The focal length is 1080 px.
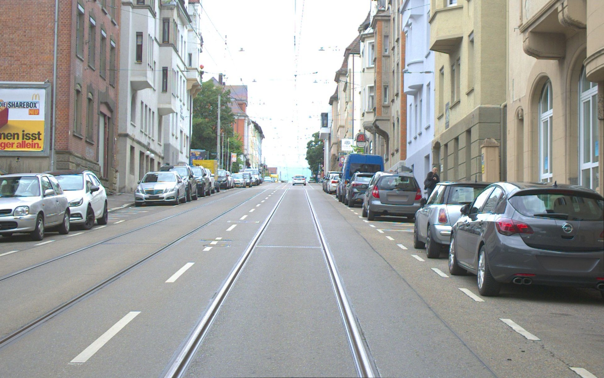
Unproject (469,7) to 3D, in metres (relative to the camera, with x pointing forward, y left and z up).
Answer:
(38.03, -5.97, 6.24)

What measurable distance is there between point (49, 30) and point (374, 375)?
37784mm

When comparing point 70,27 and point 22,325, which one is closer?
point 22,325

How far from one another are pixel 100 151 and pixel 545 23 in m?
29.0

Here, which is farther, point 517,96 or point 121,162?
point 121,162

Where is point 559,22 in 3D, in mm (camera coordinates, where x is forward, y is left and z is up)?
(22123, -5332, 3312)

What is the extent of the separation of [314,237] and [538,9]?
7069 millimetres

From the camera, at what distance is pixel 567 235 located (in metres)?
12.7

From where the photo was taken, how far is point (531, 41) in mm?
27922

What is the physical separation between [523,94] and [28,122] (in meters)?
22.4

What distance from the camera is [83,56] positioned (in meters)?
44.1

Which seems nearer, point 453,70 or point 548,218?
point 548,218

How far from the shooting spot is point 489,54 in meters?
34.2

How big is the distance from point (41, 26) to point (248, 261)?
28.2 metres

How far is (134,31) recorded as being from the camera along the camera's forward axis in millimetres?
58789

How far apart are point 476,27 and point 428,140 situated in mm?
14333

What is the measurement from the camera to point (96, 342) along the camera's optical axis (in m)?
9.62

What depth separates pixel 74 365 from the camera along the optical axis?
27.8 ft

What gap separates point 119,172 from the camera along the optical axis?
5363 cm

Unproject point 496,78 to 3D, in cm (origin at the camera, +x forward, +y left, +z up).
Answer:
(3414, -621, 334)

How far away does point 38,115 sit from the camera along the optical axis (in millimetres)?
43358

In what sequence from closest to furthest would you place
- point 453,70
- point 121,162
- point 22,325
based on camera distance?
point 22,325
point 453,70
point 121,162

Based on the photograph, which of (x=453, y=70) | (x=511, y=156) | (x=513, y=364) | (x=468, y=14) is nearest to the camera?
(x=513, y=364)
